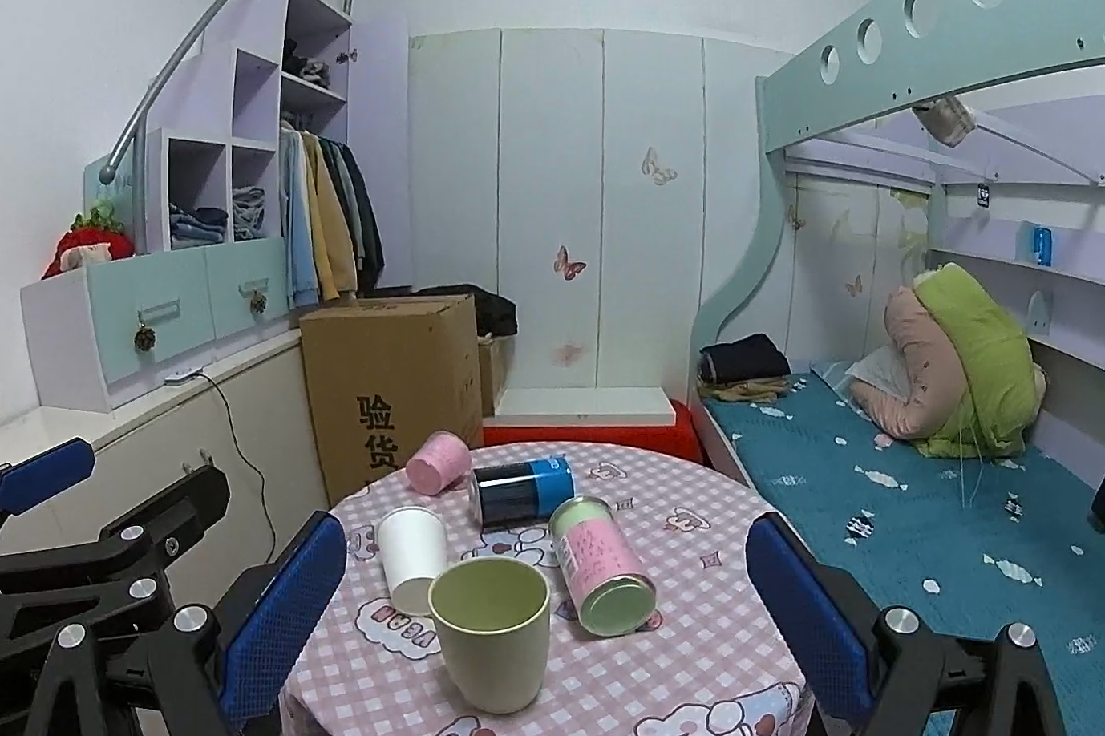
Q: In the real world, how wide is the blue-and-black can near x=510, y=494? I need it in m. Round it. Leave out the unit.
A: 0.07
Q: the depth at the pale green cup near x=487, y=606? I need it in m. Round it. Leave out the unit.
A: 0.33
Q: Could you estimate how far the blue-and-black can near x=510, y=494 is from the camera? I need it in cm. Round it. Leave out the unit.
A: 53
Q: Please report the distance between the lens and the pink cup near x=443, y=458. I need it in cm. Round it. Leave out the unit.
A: 62
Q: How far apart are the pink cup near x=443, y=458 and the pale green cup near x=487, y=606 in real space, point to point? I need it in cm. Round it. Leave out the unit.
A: 30
